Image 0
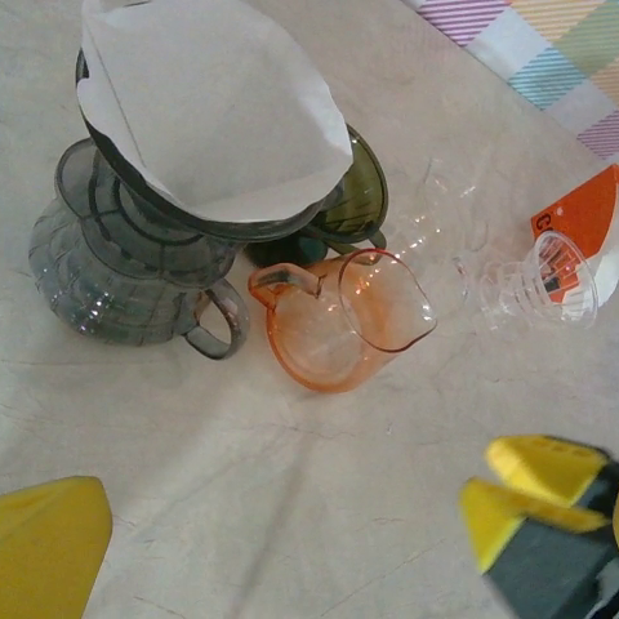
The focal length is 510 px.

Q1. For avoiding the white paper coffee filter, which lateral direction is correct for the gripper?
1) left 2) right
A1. 2)

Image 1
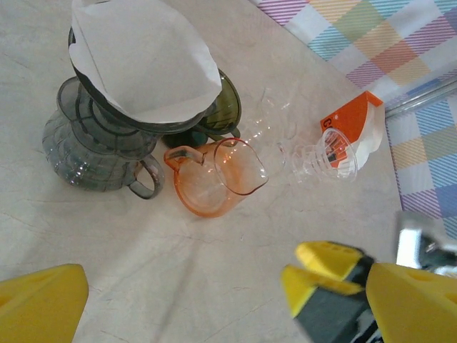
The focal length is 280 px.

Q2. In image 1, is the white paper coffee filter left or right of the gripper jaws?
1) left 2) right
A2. 1)

